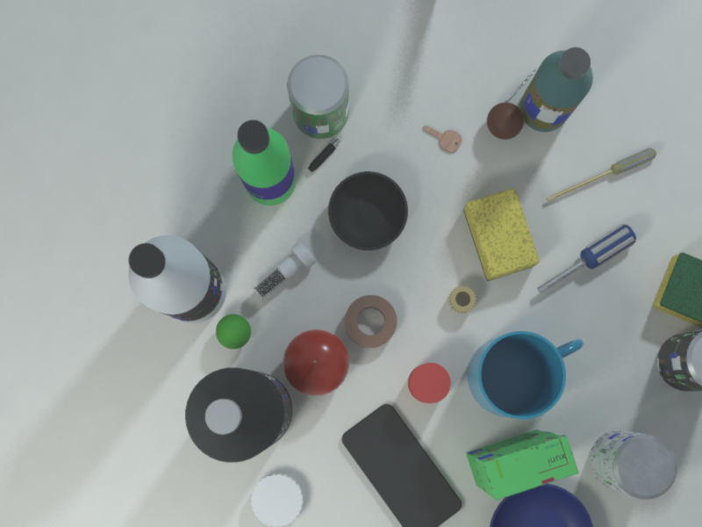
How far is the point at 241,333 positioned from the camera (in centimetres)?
124.4

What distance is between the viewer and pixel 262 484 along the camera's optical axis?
1.24 m

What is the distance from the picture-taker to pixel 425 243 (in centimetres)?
129.2

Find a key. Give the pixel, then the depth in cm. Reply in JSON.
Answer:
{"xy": [446, 139], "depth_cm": 130.3}

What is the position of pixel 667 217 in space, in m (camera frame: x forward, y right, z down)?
(1.295, 0.367, -0.053)

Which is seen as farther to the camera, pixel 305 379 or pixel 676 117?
pixel 676 117

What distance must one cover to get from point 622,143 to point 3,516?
0.83 metres

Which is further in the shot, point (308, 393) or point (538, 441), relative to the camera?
point (308, 393)

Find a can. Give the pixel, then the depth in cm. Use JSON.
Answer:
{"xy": [318, 96], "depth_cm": 118.7}

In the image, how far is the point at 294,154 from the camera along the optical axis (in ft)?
4.28

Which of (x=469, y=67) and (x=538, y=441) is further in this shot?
(x=469, y=67)

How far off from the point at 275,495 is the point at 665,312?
489 millimetres

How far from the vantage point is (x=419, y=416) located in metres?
1.27

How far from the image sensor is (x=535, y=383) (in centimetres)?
127.0

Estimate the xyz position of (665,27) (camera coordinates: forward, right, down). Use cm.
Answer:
(132.1, 37.2, -27.9)

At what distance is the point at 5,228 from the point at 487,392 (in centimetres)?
58.6

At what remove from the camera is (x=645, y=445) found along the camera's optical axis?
1.15 meters

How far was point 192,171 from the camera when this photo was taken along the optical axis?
1.30m

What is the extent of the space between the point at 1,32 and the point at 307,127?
15.32 inches
